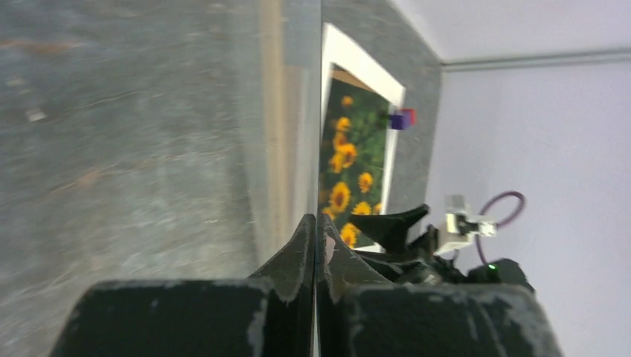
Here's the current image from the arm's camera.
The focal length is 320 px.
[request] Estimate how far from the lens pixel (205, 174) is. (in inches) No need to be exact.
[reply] about 14 inches
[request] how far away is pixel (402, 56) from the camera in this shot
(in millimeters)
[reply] about 696 millimeters
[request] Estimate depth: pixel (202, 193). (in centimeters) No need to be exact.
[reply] about 35 centimeters
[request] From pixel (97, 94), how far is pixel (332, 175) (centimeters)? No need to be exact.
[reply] about 35 centimeters
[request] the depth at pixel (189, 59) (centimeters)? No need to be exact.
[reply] about 32 centimeters
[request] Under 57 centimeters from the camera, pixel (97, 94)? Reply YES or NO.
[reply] YES
